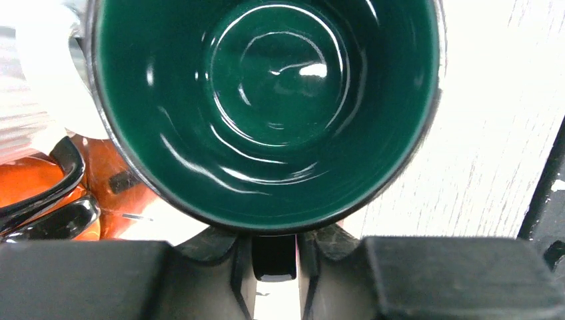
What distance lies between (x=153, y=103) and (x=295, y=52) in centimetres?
6.5

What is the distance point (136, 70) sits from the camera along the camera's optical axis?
9.5 cm

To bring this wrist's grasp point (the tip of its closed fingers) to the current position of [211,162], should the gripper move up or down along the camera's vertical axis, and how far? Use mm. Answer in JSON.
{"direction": "up", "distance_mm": 18}

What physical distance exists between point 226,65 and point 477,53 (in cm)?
12.4

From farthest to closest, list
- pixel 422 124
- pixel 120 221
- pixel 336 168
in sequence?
pixel 120 221
pixel 336 168
pixel 422 124

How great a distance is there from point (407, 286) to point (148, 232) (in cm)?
19.5

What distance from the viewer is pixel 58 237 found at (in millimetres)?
118

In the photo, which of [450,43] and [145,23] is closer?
[145,23]

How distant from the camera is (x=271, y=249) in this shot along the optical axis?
0.10 meters

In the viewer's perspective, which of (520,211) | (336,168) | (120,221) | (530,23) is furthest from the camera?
(120,221)

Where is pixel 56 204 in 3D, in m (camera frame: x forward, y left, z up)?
(0.122, 0.097, -0.018)

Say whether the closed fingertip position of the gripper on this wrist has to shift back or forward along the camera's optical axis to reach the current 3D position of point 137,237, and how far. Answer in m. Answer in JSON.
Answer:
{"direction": "forward", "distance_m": 0.045}

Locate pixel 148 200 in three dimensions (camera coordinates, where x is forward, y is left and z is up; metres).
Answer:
(0.185, 0.086, -0.025)

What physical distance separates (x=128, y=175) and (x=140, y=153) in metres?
0.11

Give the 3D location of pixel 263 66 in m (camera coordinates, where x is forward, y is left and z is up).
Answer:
(0.130, 0.008, 0.043)

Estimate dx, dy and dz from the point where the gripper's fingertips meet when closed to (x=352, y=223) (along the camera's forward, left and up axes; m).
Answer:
(0.025, -0.045, -0.020)

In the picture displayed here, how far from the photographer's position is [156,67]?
0.10 meters

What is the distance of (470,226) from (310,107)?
0.12m

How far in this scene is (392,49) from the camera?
0.321 feet

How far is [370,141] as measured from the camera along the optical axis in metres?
0.10

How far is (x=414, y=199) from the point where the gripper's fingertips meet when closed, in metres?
0.08

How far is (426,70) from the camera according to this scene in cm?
8.1

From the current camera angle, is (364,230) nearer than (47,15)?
No

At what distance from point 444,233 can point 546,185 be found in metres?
0.06

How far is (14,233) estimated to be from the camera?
106 mm

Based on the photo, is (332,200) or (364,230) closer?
(332,200)

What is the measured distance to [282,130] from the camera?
0.440 ft
